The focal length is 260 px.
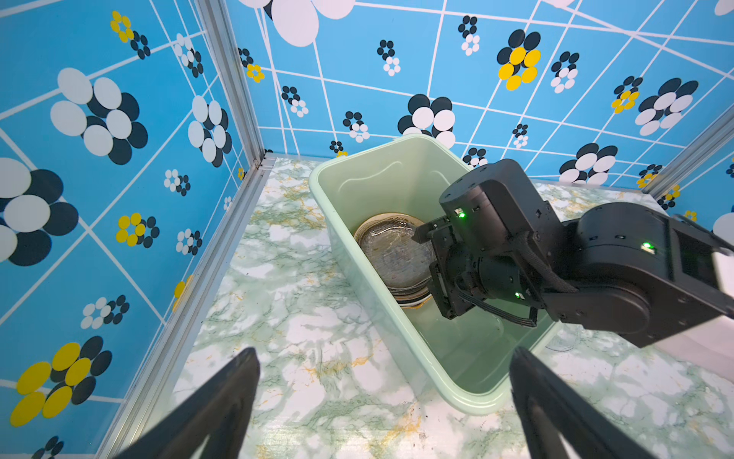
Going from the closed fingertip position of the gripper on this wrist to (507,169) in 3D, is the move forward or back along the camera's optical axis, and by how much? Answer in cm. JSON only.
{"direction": "forward", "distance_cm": 10.2}

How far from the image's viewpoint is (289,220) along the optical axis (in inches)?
22.46

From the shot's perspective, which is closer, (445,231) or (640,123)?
(445,231)

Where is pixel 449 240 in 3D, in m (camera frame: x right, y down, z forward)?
(0.085, 0.028, 0.311)

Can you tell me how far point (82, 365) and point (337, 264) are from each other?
357 mm

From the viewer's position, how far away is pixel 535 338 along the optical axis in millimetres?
282

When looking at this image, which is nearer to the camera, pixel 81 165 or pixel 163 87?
pixel 81 165

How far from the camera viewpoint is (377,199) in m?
0.529

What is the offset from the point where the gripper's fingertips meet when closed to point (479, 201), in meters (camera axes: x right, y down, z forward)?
(0.079, -0.061, 0.107)

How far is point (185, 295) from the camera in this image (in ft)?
1.591

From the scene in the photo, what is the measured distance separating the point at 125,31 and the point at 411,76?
0.490 meters

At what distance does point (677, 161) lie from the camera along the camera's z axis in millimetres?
745

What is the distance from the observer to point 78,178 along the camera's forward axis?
30.0cm

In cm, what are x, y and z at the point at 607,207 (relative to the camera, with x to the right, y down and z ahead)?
(16.7, -0.5, 18.8)

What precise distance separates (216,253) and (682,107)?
45.52 inches

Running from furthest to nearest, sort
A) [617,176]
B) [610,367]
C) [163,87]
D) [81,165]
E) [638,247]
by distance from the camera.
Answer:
1. [617,176]
2. [610,367]
3. [163,87]
4. [81,165]
5. [638,247]

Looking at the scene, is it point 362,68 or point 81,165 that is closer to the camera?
point 81,165

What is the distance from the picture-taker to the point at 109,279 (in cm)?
34.7

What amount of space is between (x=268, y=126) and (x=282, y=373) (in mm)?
548

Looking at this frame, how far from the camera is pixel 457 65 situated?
57.7 cm

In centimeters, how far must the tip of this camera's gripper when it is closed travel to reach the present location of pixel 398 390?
36.1

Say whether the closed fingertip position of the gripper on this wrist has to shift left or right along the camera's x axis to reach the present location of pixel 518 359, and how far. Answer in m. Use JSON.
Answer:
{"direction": "right", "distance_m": 0.048}

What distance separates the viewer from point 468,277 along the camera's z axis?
0.860 feet

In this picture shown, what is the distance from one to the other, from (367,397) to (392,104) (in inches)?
22.62

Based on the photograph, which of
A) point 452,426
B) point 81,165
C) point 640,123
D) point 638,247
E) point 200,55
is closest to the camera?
point 638,247

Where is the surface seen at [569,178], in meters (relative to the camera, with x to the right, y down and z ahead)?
(0.590, -0.109, 0.800)

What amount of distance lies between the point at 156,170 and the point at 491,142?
74.5 centimetres
